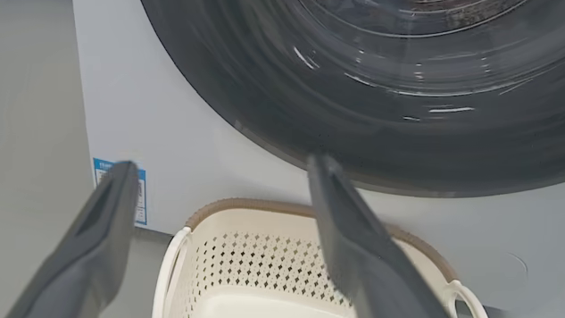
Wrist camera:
point (19, 75) rearward offset from point (248, 152):
20.3 cm.
more distant: point (211, 308) or point (396, 175):
Point (211, 308).
distance from camera to point (403, 72):
38.4 cm.
point (113, 17) z-depth:
35.6 cm.
point (464, 8) depth estimate:
35.9 cm.
